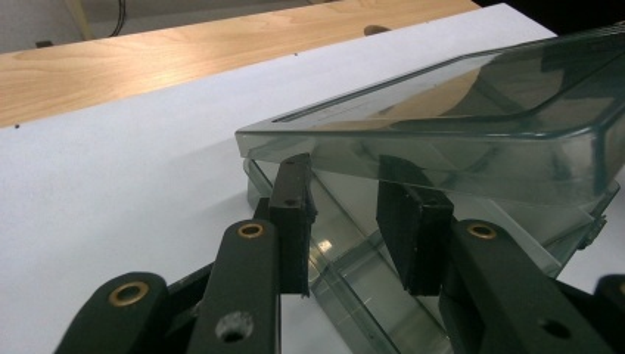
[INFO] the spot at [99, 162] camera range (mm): 178
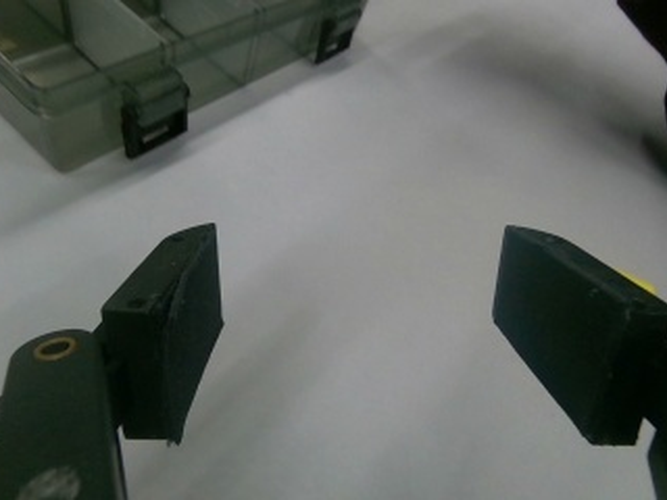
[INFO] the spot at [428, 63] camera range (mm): 280
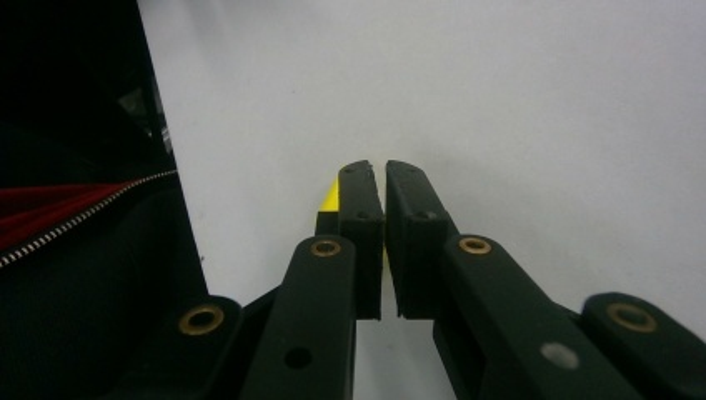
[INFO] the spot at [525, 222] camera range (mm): 106
